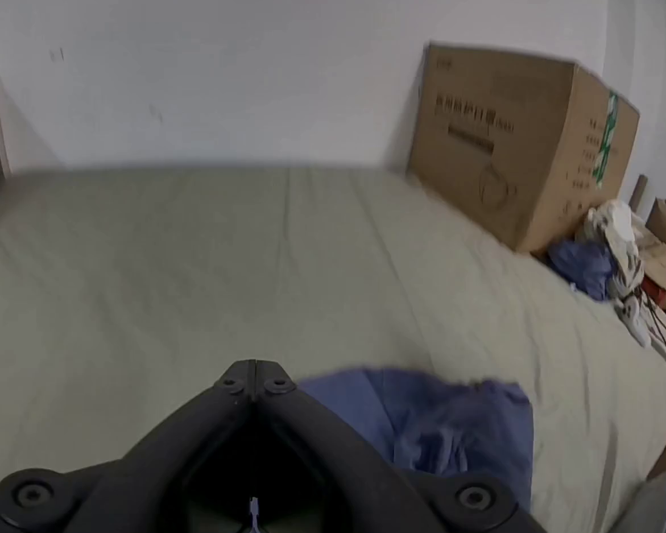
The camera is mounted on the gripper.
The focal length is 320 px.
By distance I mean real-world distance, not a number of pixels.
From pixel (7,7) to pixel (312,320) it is 127.2 cm.
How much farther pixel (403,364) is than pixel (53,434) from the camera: 20.7 cm.
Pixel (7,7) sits 38.1 cm from the camera.
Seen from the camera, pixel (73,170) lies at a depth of 75.5 cm.
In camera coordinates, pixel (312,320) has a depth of 46.6 cm.
